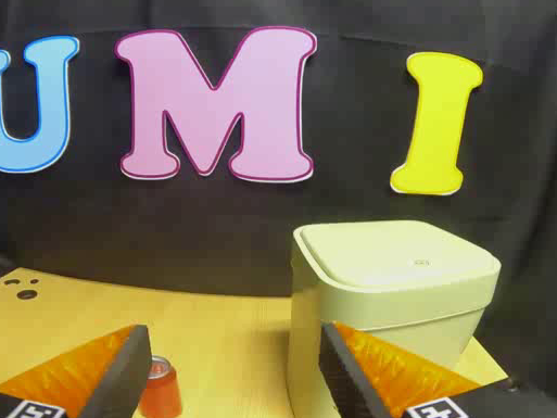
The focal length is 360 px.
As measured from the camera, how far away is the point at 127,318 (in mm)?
644

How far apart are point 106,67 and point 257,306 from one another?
62.8cm

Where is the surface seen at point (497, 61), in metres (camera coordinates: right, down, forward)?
(0.448, -0.312, 0.533)

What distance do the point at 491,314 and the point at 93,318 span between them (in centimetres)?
96.2

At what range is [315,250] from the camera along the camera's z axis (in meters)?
0.370

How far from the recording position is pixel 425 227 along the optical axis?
17.59 inches

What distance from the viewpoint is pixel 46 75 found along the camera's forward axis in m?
0.500

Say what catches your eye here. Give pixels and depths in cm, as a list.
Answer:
- bin (391, 313): 28.2 cm

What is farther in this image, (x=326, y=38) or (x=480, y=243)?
(x=480, y=243)

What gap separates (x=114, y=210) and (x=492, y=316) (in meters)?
0.970

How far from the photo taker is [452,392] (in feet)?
0.287

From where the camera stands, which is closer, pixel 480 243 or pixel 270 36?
pixel 270 36

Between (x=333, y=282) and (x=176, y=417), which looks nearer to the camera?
(x=333, y=282)

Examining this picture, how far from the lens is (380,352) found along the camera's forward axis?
4.81 inches

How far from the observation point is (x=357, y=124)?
585mm

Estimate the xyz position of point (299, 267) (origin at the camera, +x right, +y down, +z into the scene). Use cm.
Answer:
(2.5, 7.7, 40.2)

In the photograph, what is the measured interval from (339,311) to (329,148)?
38.7 centimetres

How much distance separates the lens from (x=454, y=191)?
0.646 m
